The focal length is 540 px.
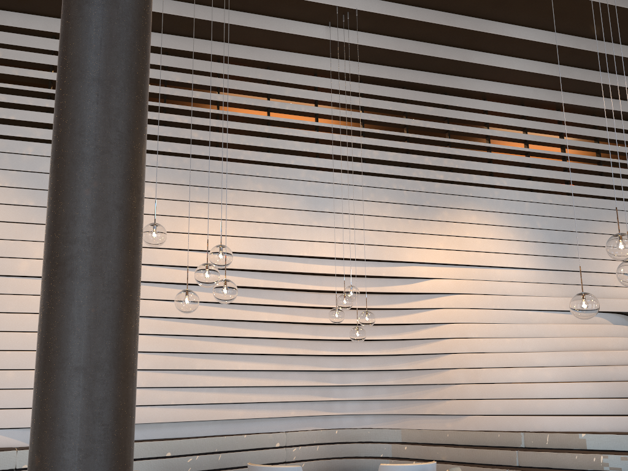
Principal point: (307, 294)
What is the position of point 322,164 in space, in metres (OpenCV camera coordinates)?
(0.18, -1.52, 6.36)

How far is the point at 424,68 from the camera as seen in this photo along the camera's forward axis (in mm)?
6903

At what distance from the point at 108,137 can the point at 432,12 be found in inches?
214

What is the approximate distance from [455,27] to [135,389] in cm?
603

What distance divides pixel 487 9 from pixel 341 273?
11.7 ft

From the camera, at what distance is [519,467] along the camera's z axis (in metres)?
5.76

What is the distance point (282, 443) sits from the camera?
637 centimetres

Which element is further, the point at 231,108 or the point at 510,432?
the point at 231,108

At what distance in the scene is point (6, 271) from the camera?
522 cm

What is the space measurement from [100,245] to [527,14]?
638cm

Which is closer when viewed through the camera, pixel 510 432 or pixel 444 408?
pixel 510 432

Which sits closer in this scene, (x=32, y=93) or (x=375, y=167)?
(x=32, y=93)

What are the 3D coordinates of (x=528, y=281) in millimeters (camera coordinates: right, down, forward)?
(2806, -163, 6878)

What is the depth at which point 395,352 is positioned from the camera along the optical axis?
6570 millimetres

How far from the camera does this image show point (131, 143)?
7.29 feet

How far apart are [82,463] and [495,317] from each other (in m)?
5.64

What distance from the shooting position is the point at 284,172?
6.20 meters

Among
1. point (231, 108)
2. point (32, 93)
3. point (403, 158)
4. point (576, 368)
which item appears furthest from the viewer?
point (231, 108)

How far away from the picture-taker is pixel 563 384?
608cm

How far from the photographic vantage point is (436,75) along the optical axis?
697 centimetres

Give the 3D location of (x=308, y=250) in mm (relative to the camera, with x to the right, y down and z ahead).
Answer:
(5, -492, 6121)

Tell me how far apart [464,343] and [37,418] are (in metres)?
5.31

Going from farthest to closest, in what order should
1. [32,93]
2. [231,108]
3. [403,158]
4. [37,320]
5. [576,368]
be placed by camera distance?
1. [231,108]
2. [403,158]
3. [576,368]
4. [32,93]
5. [37,320]
